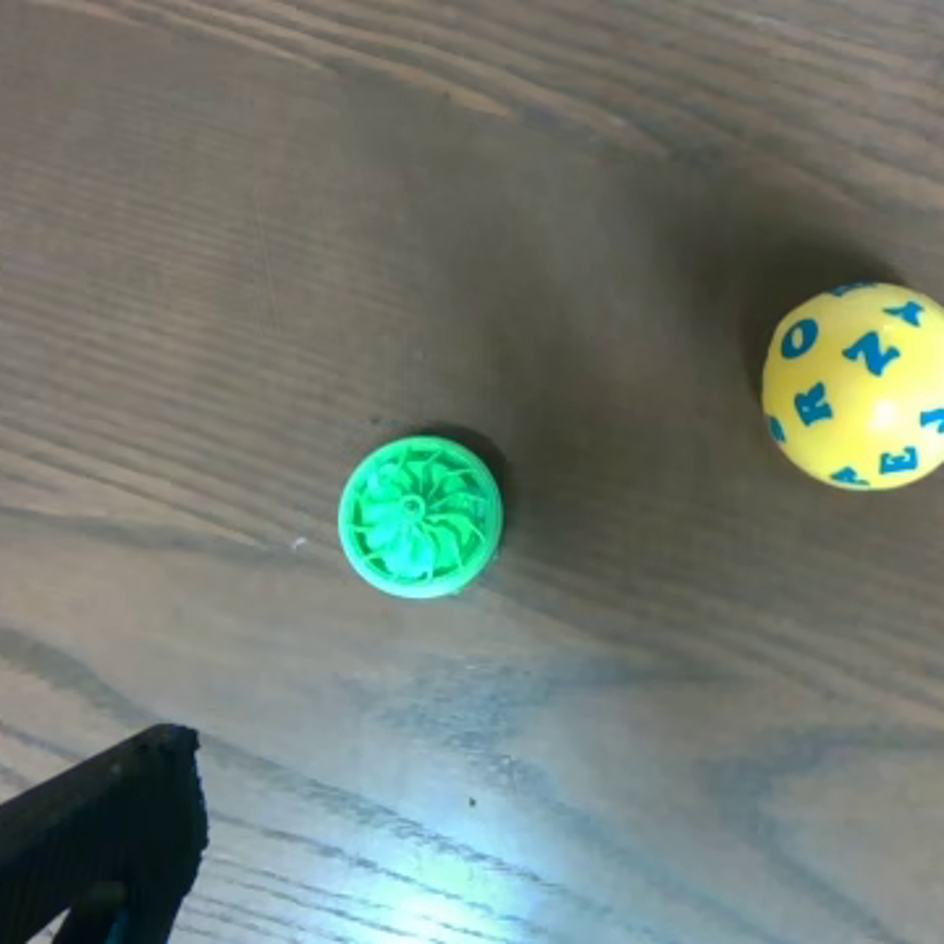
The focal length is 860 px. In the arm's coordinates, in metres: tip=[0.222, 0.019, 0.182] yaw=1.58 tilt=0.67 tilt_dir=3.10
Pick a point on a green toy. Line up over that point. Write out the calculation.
Green toy: pixel (423, 499)
Where the gripper would land: (568, 699)
Offset right in the picture: about -0.047 m
Offset up in the picture: about 0.061 m
Picture right, in the arm's axes = (cos(yaw), sin(yaw)) = (cos(1.58), sin(1.58)) = (-0.009, 1.000)
Picture up, in the arm's axes = (-sin(yaw), cos(yaw)) = (-1.000, -0.009)
Move = offset right * picture right + offset up * picture up = -0.047 * (-0.009, 1.000) + 0.061 * (-1.000, -0.009) = (-0.061, -0.048) m
New position = tip + move = (0.222, 0.019) + (-0.061, -0.048) = (0.161, -0.029) m
Length of the move = sqrt((-0.061)^2 + (-0.048)^2) = 0.078 m
Lined up to begin with (within 0.02 m)? 0.078 >= 0.02, so no
